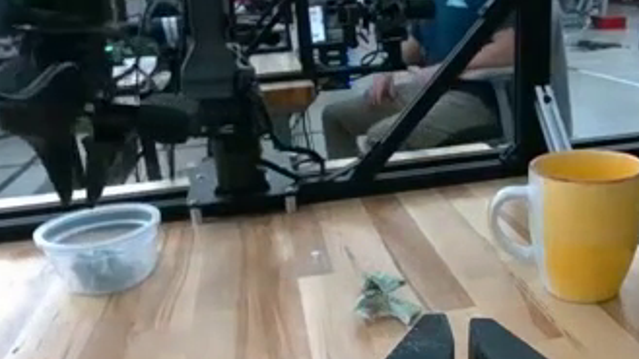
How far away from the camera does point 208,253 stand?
64.6 centimetres

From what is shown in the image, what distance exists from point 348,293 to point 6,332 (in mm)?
274

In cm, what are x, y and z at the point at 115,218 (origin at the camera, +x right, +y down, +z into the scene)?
(-19.0, 3.9, 62.6)

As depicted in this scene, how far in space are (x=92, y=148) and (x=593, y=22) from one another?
170.05 inches

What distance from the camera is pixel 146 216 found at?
62.1cm

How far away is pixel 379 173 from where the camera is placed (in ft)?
2.561

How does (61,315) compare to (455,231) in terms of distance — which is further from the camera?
(455,231)

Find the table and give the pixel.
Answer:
(259, 325)

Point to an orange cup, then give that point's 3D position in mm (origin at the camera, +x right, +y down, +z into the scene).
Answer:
(583,224), at (191, 32, 432)

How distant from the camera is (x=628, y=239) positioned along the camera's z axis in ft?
1.441

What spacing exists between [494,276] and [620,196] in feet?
0.454

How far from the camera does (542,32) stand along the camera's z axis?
2.353 ft

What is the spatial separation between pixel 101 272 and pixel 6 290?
10.6cm

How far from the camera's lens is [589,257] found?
0.441m

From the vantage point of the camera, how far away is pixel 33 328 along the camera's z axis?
531 mm

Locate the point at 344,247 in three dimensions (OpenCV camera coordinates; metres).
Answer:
(0.026, 0.067, 0.619)

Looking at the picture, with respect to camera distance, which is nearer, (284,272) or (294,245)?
(284,272)

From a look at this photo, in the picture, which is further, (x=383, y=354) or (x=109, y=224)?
(x=109, y=224)

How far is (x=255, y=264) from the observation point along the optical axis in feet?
1.991
